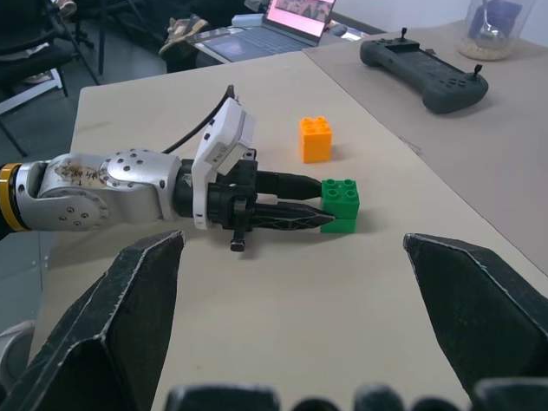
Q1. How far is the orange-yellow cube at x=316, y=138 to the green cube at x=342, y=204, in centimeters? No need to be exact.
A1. 11 centimetres.

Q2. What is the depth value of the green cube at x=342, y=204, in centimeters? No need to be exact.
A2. 29 centimetres.

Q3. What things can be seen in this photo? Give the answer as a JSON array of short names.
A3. ["silver robot arm with black gripper fingers", "green toy block", "orange toy block", "laptop", "dark handheld controller", "clear container", "table", "chair"]

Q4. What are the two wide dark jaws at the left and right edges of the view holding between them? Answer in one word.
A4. Nothing

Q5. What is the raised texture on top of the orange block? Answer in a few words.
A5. Round raised studs

